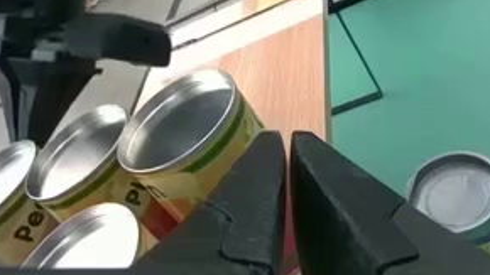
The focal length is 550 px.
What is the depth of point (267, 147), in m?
0.096
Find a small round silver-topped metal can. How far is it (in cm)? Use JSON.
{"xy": [102, 240], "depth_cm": 22.3}
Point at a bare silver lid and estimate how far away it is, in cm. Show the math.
Location: (80, 149)
Endpoints: (25, 187), (126, 119)
Span in the image = sqrt((126 - 25)^2 + (187 - 119)^2) = 122 px
Actual span ≈ 6.4 cm
Distance from the camera = focal length * actual span / span in the image = 550 * 6.4 / 122 = 28.9 cm
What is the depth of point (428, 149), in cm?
49.4
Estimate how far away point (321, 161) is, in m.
0.090
